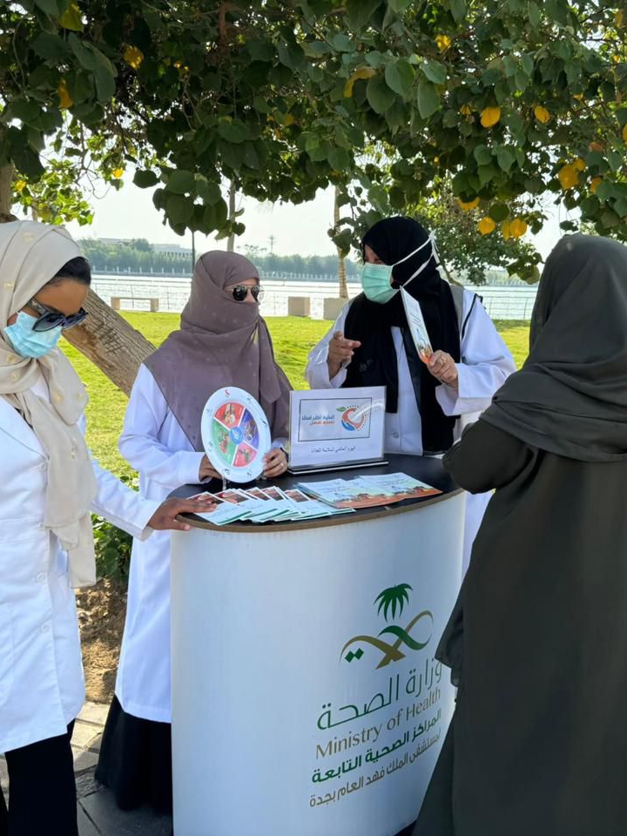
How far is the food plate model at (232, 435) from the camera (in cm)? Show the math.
Edges: (234, 386), (235, 483)
Actual size ~ 29.5 cm
Size in the image = sqrt((235 - 234)**2 + (483 - 386)**2) = 97 px
Focal length ~ 790 px
Depth = focal length * actual size / size in the image = 790 * 29.5 / 97 = 240.3 cm
